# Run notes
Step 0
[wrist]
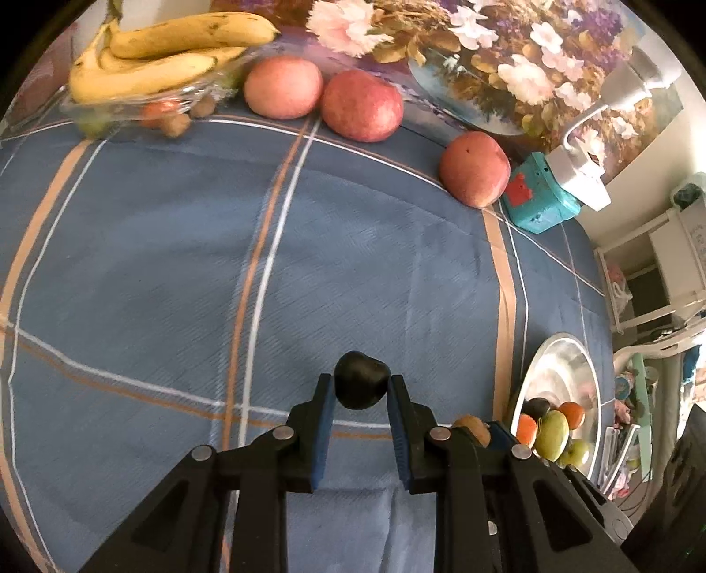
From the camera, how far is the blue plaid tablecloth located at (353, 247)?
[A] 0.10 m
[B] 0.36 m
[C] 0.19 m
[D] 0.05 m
C
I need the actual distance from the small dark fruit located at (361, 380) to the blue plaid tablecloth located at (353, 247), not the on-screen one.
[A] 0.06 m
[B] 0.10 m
B
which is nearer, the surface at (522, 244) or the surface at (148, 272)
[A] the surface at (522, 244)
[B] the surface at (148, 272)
B
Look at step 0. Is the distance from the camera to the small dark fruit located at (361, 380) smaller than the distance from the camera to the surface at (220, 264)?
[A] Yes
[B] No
A
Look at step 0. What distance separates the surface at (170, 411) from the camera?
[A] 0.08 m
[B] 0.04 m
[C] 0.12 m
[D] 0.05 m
C
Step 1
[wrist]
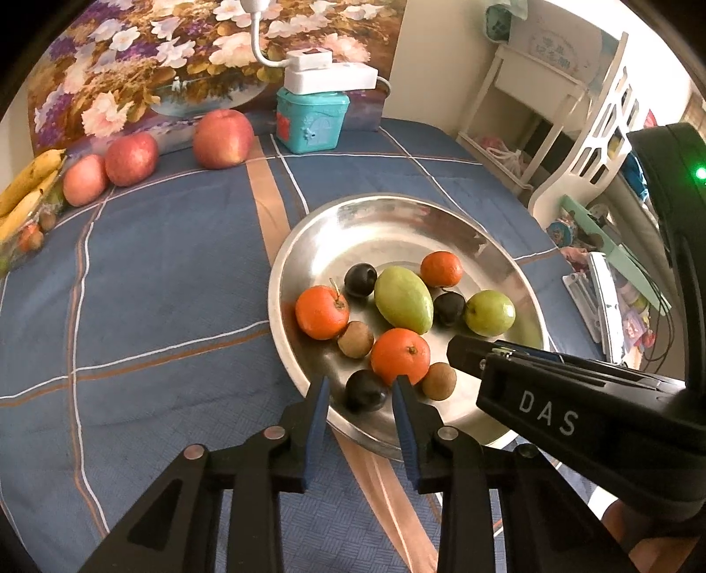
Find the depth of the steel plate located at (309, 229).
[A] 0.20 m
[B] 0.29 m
A
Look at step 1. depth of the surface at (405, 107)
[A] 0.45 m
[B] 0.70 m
A
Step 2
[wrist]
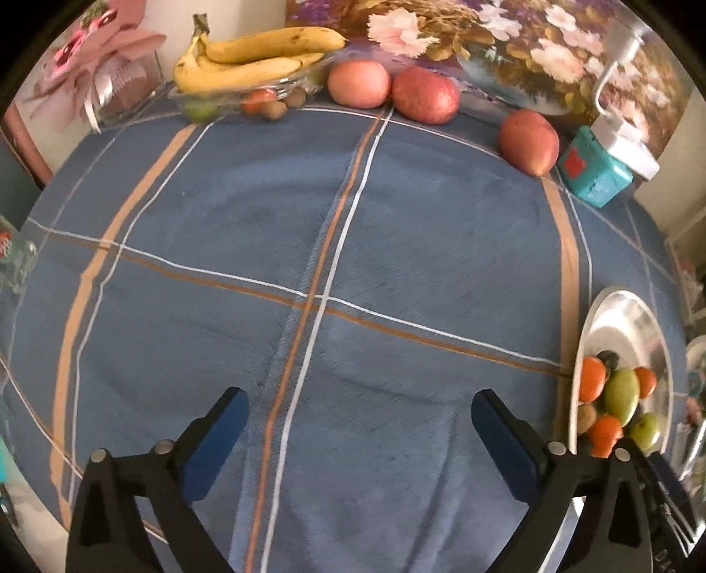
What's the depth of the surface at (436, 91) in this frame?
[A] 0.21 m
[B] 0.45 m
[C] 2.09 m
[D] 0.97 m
A
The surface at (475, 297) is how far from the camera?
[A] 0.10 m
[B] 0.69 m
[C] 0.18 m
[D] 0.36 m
C
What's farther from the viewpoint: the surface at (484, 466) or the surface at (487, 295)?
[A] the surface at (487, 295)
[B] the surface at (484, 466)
A
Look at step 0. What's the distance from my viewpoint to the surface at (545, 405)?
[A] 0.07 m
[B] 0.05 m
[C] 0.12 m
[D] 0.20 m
D
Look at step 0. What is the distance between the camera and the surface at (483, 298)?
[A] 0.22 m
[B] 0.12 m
A
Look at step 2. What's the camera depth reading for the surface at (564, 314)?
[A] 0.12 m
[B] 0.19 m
B
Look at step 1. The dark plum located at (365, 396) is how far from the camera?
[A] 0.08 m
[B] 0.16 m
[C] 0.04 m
B
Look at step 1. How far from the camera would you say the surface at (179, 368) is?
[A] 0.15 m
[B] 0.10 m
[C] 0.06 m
A
